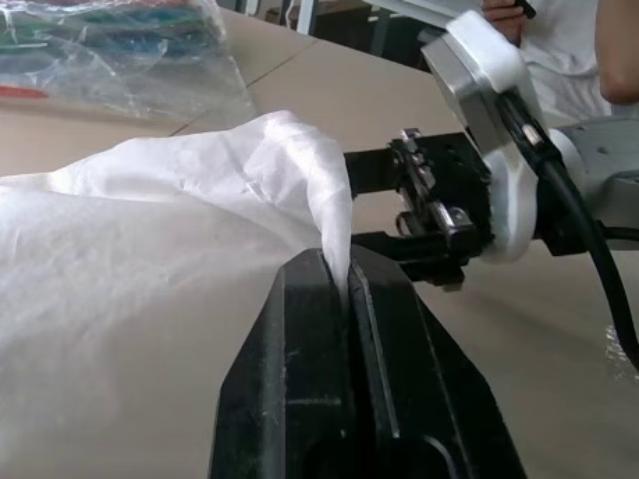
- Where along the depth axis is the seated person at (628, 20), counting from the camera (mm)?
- 898 mm, roughly.
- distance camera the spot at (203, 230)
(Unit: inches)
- Estimated at 4.8 in.
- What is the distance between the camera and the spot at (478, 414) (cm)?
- It's about 6.3 cm away.
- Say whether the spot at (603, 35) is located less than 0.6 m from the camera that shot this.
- no
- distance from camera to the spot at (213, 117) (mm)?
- It's roughly 412 mm from the lens.
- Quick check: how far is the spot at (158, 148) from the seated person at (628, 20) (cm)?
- Roughly 98.5 cm.
